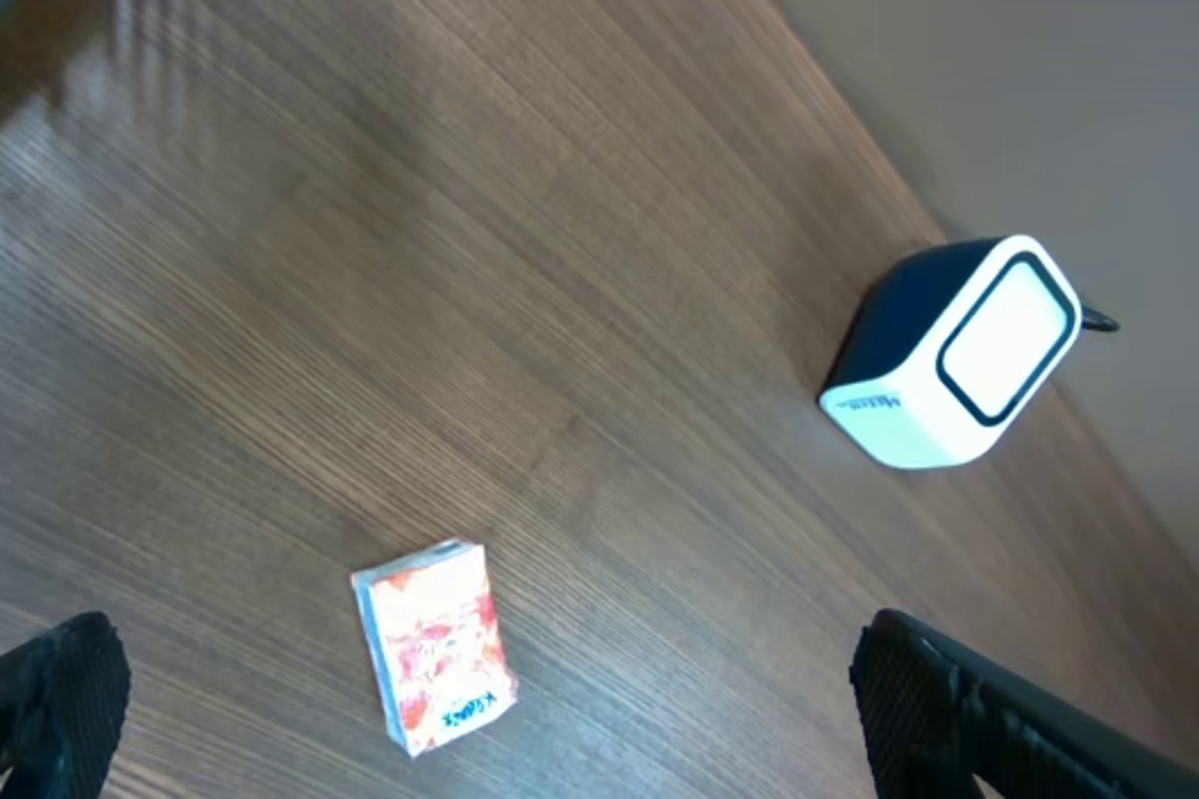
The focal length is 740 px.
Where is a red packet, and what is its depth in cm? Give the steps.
Location: (425, 595)
Edges: (414, 554), (459, 735)
Apparent size = sqrt((459 - 414)**2 + (735 - 554)**2) = 187 px
Actual size ~ 7.5 cm
Depth = focal length * actual size / apparent size = 740 * 7.5 / 187 = 29.7 cm
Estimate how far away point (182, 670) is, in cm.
27.9
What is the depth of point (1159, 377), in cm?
51.5
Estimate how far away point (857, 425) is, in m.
0.436
